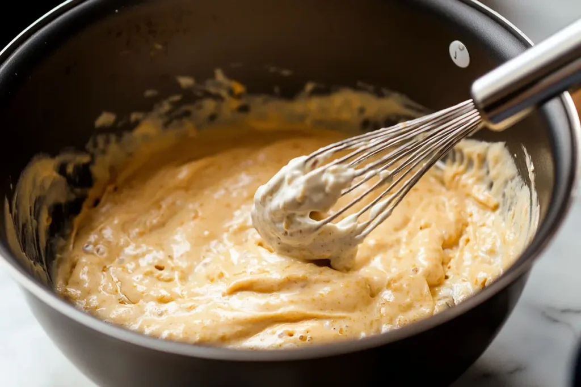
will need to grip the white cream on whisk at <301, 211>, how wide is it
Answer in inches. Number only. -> 2.0
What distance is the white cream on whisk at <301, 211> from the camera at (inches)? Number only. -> 14.9
